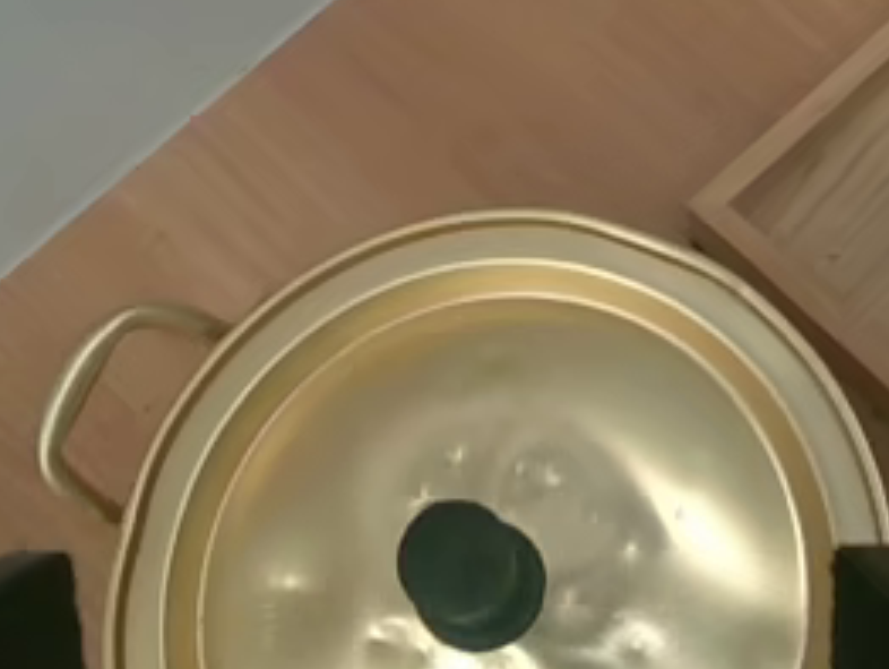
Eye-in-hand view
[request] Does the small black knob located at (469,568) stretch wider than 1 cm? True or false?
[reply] true
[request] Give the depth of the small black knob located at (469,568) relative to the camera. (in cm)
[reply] 25.3 cm
